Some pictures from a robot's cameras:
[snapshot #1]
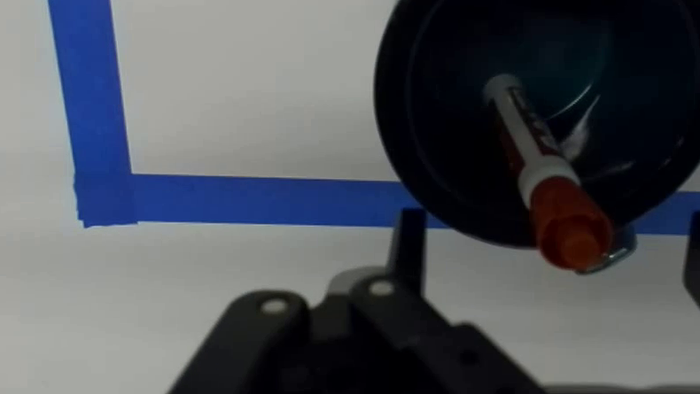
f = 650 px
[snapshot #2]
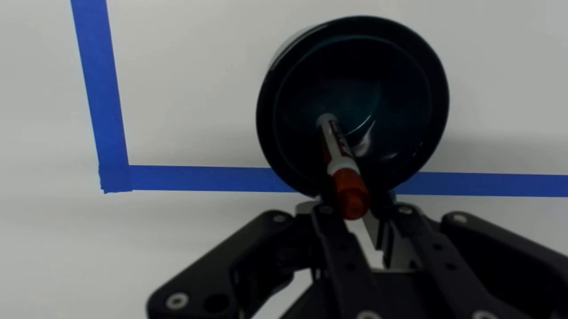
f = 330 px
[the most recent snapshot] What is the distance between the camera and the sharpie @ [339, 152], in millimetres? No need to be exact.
185 mm.
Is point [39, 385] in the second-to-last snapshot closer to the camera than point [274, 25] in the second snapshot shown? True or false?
False.
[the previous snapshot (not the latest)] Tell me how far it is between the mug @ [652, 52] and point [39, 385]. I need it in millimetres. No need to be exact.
334 mm.
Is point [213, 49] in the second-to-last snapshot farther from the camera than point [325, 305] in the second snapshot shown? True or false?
True.
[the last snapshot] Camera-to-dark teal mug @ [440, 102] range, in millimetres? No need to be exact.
174 mm.
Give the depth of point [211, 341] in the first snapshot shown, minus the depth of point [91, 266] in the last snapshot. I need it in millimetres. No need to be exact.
-207 mm.
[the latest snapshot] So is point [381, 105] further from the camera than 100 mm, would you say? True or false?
True.
